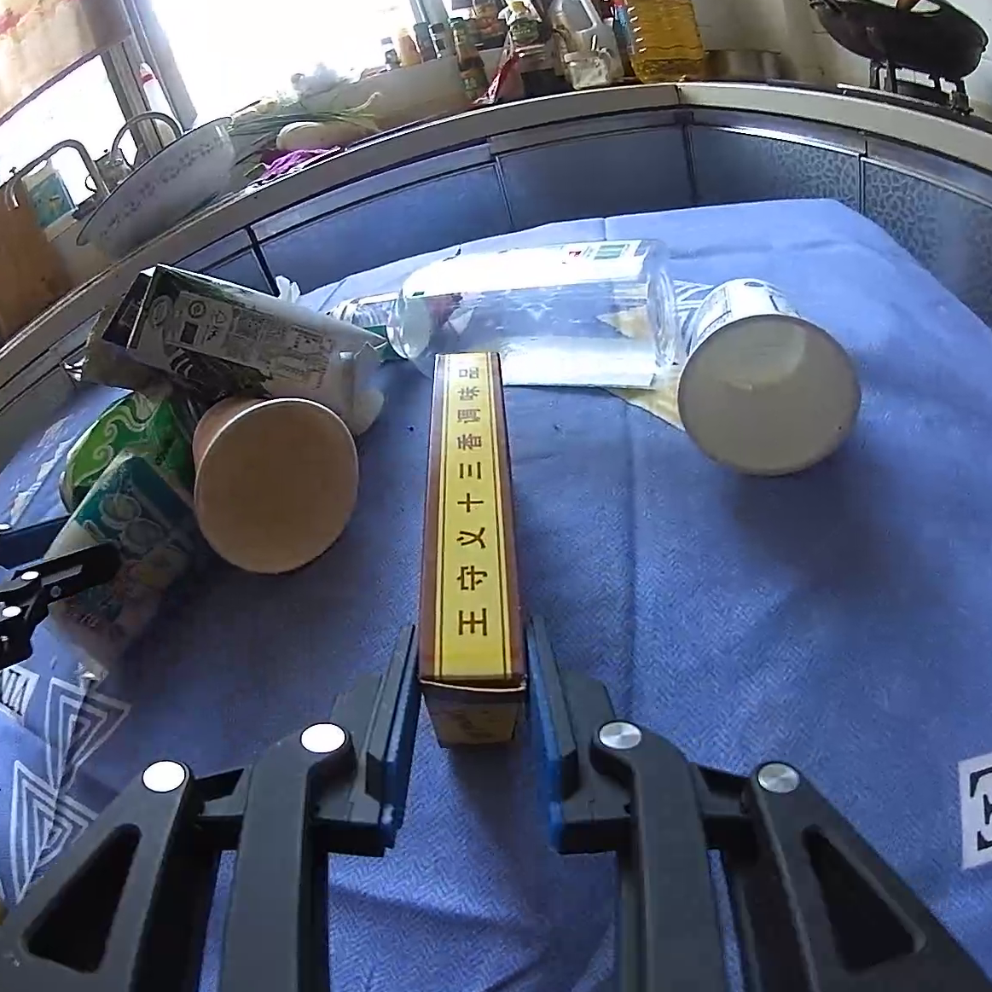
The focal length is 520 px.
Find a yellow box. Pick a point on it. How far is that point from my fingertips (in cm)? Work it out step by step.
Where the fingertips would meet: at (475, 655), depth ≈ 12.9 cm
Yellow box: at (473, 677), depth ≈ 10.4 cm
Ahead = object depth - fingertip depth = 10.4 - 12.9 = -2.5 cm
Right of the fingertips ≈ -0.1 cm
Down from the fingertips ≈ -0.2 cm
Straight-line distance = sqrt(ahead^2 + right^2 + down^2) = sqrt((-2.5)^2 + (-0.1)^2 + (-0.2)^2) = 2.5 cm
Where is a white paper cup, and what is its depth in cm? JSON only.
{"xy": [767, 385], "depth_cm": 15.7}
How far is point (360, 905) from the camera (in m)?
0.121
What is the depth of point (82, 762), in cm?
17.9
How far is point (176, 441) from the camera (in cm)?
25.9
